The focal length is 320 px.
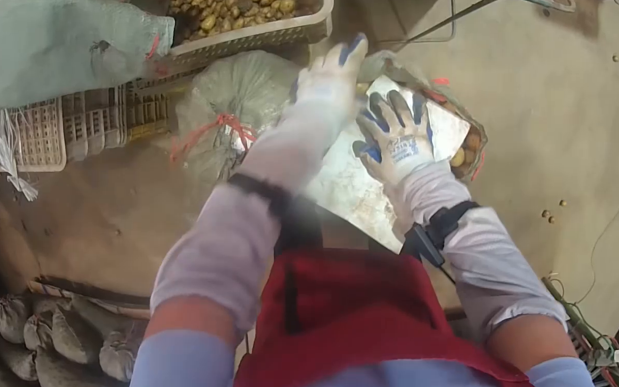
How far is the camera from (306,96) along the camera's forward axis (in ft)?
1.298

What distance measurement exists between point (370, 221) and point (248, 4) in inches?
22.20

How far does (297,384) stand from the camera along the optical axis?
20.1 cm

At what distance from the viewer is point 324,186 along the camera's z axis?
49.4 cm

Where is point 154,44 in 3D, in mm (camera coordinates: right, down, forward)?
(-194, -180, 323)

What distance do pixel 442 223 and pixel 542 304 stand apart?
17.9 cm

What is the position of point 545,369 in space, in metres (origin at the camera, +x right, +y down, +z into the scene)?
(0.198, 0.152, 0.183)

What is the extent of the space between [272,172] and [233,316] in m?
0.154

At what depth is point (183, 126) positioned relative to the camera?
507mm

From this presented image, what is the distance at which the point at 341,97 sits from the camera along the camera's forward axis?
380 millimetres

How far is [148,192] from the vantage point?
4.086 feet

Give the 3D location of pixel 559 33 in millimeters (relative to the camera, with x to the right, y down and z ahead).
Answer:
(1007, -690, 882)

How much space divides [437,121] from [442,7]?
0.767 metres

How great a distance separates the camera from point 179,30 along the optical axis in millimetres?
703

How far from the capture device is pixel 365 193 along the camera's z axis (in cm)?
50.0

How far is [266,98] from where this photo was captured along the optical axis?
1.606 feet
